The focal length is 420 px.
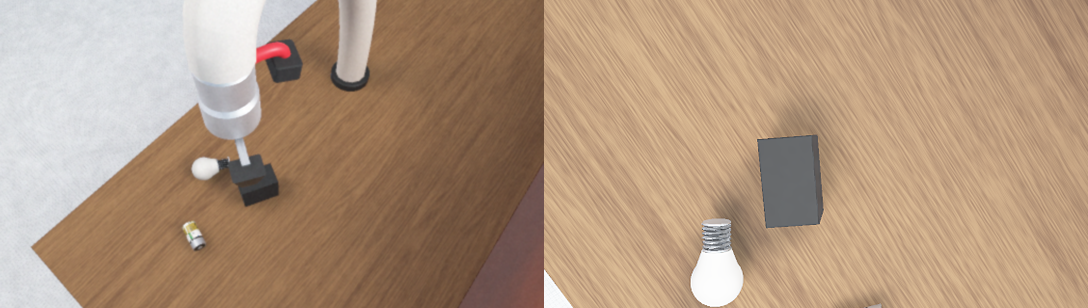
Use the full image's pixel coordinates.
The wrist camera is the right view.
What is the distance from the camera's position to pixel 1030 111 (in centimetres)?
37.4

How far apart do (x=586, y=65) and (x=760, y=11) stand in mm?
169

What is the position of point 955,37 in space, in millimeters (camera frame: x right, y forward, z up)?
(126, 376, 104)

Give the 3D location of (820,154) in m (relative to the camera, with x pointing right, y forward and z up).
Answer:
(0.005, 0.391, 0.000)

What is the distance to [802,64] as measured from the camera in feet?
1.274

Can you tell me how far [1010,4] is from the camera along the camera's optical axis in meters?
0.371

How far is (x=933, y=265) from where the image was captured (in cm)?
38.9

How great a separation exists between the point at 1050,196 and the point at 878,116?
0.583ft

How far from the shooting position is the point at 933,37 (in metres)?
0.378

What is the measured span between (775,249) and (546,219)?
0.223 metres

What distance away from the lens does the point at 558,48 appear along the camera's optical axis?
1.328 ft

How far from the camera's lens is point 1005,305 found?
38.5 centimetres

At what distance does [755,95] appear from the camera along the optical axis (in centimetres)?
39.3

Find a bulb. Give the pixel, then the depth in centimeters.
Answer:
[717, 266], 36.4 centimeters

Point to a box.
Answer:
(791, 180)
